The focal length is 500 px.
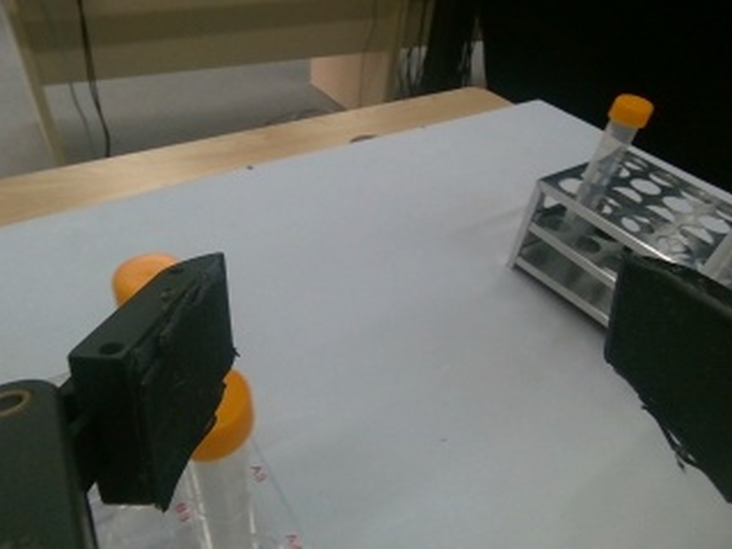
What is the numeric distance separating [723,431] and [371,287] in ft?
0.864

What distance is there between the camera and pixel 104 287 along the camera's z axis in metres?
0.305

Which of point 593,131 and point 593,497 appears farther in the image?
point 593,131

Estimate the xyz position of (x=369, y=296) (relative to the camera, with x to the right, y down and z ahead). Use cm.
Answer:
(0.2, 1.4, 32.3)

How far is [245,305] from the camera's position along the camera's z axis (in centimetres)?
30.6

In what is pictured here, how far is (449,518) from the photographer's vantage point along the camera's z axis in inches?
8.69

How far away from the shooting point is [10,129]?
1790mm

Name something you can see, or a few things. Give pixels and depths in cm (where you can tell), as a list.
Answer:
- metal rack (616,216): 29.0 cm
- tubes (220,417)

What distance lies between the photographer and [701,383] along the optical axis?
0.077 m

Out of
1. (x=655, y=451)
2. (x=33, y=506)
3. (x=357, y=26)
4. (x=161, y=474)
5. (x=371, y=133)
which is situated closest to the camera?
(x=33, y=506)

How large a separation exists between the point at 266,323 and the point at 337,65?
1949mm

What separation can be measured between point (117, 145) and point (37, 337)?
67.47 inches

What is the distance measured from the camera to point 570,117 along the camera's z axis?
1.930ft

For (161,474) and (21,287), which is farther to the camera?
(21,287)

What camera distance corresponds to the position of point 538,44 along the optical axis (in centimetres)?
130.0

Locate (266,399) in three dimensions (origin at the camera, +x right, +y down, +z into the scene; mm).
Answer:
(-52, 64, 257)

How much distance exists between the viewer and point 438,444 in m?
0.248

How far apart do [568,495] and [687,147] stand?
106.9 centimetres
